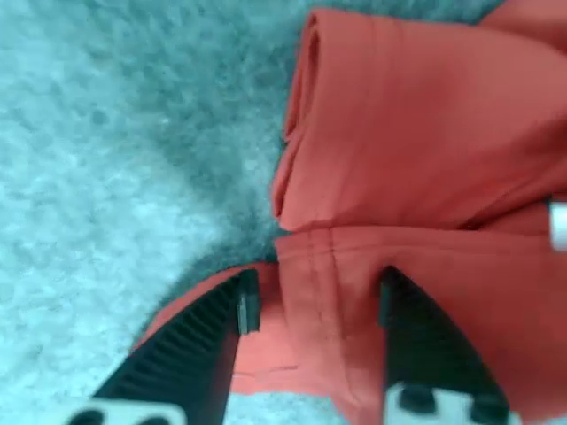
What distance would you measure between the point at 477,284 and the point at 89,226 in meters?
0.13

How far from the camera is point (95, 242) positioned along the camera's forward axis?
0.476ft

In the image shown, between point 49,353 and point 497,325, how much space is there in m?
0.19

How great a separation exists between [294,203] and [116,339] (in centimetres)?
11.3

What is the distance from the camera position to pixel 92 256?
5.88 inches

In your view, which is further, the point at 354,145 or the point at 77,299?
the point at 77,299

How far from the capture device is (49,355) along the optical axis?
0.607 ft

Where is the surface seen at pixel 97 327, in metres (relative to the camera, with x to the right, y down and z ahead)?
(-0.077, 0.051, 0.176)

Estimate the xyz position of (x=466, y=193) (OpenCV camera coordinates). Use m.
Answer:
(0.063, -0.005, 0.134)

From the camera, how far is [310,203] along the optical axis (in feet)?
0.43

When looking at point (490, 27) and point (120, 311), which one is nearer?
point (490, 27)

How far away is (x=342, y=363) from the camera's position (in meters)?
0.14

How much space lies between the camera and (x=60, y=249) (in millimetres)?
146

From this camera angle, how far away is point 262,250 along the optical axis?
0.16m

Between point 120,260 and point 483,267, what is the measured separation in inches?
5.05

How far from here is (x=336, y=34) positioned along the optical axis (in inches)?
4.34

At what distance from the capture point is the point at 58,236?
0.466 feet

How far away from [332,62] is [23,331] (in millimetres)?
166

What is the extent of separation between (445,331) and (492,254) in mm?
55

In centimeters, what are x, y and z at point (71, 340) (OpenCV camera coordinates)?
(-9.1, 5.9, 18.0)
